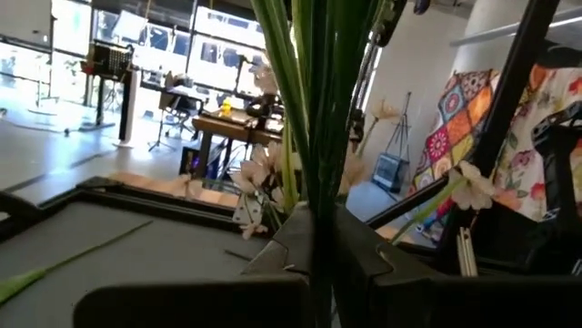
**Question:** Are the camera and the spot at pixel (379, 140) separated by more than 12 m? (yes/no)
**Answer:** No.

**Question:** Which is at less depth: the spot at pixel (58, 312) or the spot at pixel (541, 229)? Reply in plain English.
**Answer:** Between the spot at pixel (58, 312) and the spot at pixel (541, 229), the lens is nearest to the spot at pixel (58, 312).

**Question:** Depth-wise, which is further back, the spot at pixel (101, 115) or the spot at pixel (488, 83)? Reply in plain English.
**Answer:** When the spot at pixel (101, 115) and the spot at pixel (488, 83) are compared by camera distance, the farther is the spot at pixel (101, 115).

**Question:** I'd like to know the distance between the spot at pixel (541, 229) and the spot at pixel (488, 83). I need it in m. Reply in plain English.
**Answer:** The direct distance between the spot at pixel (541, 229) and the spot at pixel (488, 83) works out to 2.57 m.

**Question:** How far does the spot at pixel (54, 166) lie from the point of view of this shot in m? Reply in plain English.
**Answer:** The distance from the camera to the spot at pixel (54, 166) comes out to 2.55 m.

